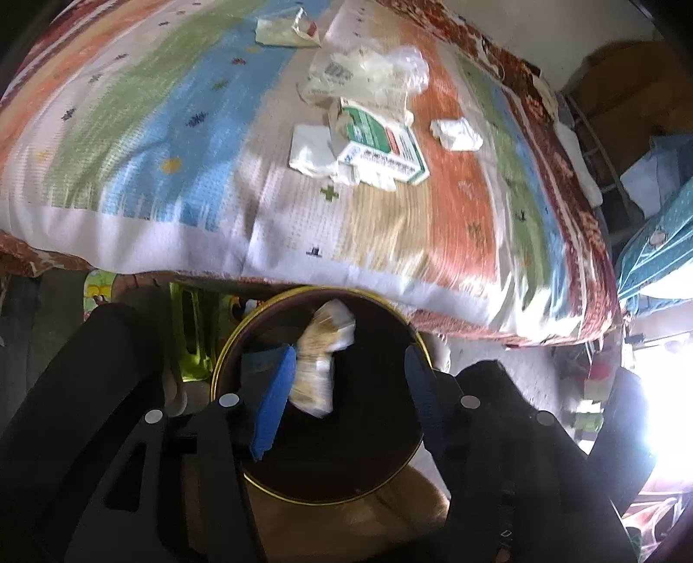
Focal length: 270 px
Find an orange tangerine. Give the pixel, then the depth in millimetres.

I don't see the orange tangerine anywhere in the frame.

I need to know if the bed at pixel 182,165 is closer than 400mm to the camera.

Yes.

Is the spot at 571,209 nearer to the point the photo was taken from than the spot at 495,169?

No.

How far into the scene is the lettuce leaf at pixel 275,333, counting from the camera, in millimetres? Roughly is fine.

I don't see a lettuce leaf.

